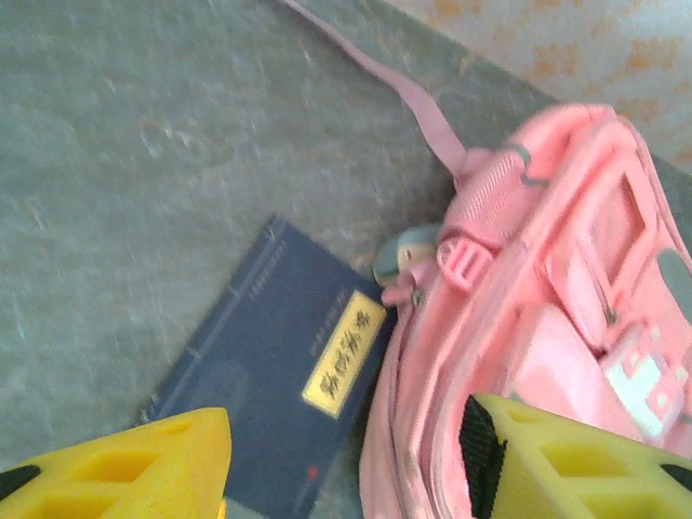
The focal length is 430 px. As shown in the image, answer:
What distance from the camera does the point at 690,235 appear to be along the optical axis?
59.9 centimetres

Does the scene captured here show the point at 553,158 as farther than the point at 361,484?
Yes

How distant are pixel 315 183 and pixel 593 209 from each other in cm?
21.9

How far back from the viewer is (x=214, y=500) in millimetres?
85

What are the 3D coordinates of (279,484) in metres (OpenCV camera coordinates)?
(-0.041, 0.152, 0.286)

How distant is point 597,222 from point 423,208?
144 mm

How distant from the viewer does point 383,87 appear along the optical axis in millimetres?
403

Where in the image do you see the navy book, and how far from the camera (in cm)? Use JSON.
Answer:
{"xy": [269, 380], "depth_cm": 29.8}

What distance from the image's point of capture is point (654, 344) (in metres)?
0.385

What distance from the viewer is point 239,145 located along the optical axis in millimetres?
330

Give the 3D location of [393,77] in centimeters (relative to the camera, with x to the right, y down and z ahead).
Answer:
(5.1, -17.8, 41.1)

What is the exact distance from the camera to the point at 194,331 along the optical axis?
11.49 inches

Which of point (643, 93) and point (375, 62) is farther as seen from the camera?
point (643, 93)

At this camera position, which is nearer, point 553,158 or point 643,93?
point 553,158

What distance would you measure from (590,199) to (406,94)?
0.638 feet

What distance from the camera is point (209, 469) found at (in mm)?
81

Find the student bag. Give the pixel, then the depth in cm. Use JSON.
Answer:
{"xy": [541, 324], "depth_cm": 29.1}

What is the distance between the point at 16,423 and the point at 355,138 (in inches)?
12.39

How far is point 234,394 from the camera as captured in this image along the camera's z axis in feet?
0.943
